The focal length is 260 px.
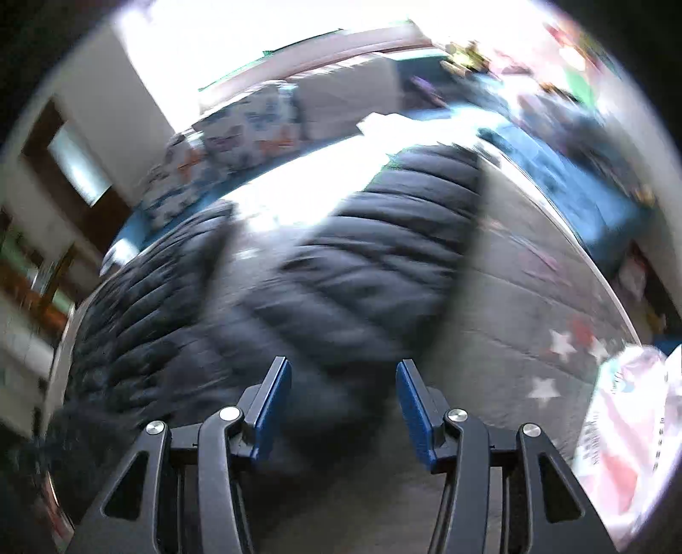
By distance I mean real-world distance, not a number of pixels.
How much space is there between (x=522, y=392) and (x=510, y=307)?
0.226ft

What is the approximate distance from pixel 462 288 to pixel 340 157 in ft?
1.087

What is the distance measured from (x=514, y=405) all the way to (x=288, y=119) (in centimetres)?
170.8

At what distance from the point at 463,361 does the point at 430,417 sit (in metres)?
0.107

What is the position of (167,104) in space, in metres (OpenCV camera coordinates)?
(-1.272, -1.393, 1.202)

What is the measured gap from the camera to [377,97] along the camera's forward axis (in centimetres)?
126.4

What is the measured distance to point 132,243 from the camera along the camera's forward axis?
123.4 cm

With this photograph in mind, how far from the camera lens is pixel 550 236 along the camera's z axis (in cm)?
20.2

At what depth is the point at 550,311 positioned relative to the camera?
6.46 inches

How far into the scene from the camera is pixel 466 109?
117.1 centimetres

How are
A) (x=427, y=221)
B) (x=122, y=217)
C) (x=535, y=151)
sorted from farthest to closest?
(x=122, y=217)
(x=535, y=151)
(x=427, y=221)

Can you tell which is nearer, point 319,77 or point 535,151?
point 535,151

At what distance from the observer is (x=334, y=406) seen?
0.504 ft

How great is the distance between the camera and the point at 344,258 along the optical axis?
214mm

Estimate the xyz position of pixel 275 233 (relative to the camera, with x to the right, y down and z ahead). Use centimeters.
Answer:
(-8.3, -7.7, 31.3)

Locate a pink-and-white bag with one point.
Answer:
(627,426)

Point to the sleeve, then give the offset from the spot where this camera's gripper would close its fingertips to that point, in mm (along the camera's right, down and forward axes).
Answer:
(384, 256), offset (32, -68, 77)

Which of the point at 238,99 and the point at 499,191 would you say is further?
the point at 238,99

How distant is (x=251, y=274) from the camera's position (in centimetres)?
27.3
